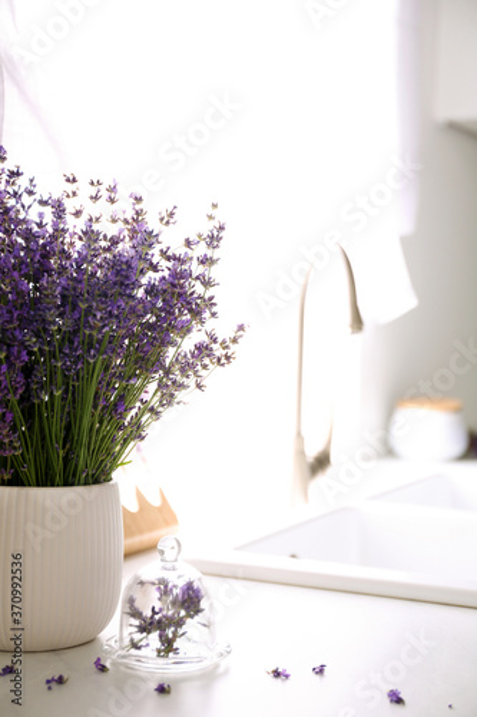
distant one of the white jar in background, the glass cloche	the white jar in background
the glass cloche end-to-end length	0.13 m
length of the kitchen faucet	0.36 m
